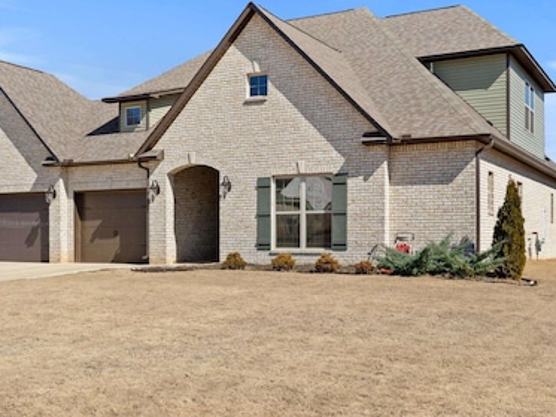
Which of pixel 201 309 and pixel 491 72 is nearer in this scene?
pixel 201 309

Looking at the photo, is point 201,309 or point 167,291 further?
point 167,291

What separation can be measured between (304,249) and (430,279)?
13.3 feet

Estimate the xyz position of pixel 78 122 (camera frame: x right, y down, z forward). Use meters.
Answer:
(-7.47, -3.20, 27.26)

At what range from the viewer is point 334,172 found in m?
19.4

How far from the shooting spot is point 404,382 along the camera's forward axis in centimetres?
742

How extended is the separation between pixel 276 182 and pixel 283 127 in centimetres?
150

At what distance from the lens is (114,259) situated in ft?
78.9

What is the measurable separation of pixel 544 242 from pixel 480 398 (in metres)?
20.5

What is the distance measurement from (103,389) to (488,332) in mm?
5454

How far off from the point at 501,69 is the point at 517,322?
1276 cm

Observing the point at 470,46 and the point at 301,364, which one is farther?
the point at 470,46

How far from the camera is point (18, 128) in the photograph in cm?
2505

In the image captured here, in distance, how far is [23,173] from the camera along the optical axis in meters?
24.9

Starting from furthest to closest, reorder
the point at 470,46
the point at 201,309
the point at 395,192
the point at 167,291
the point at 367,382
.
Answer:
the point at 470,46 → the point at 395,192 → the point at 167,291 → the point at 201,309 → the point at 367,382

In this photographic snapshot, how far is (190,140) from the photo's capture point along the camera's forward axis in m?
21.4

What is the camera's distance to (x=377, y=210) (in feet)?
62.0

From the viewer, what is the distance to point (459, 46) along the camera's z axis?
22768mm

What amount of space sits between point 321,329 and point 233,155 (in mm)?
11082

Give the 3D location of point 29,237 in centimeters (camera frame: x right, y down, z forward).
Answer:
(-859, 102, 2520)

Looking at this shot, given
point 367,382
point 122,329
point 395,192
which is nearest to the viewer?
point 367,382

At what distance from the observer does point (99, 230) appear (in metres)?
24.3

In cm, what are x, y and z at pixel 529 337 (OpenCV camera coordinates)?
(323, 165, 1004)
